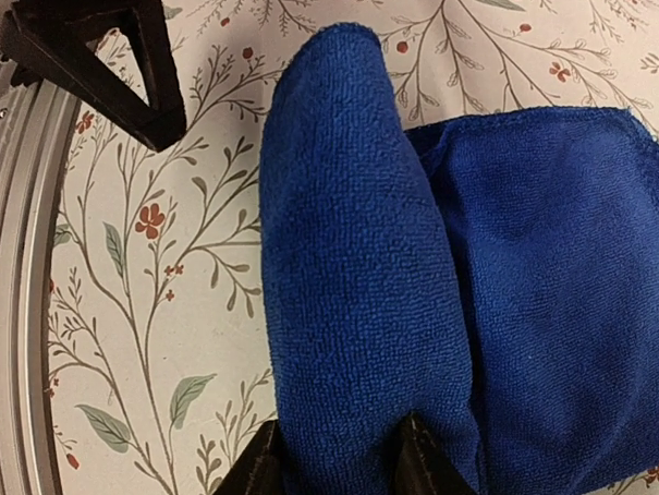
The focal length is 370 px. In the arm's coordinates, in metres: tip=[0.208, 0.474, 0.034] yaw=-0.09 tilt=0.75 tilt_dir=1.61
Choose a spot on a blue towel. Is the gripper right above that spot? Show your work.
Blue towel: at (472, 273)
Spot straight below the gripper: (339, 434)
Gap right in the image ≈ 0.042 m
Gap up in the image ≈ 0.046 m
Image right, in the arm's axes = (cos(yaw), sin(yaw)) = (cos(-0.09), sin(-0.09)) = (0.996, -0.090)
Image up, in the arm's axes = (-sin(yaw), cos(yaw)) = (0.090, 0.996)
Move = gap right * image right + gap up * image up = 0.042 * (0.996, -0.090) + 0.046 * (0.090, 0.996) = (0.046, 0.042) m
New position = tip + move = (0.208, 0.474) + (0.046, 0.042) = (0.254, 0.516) m
Length of the move = sqrt(0.046^2 + 0.042^2) = 0.062 m
Lined up (within 0.02 m)? 0.062 >= 0.02, so no
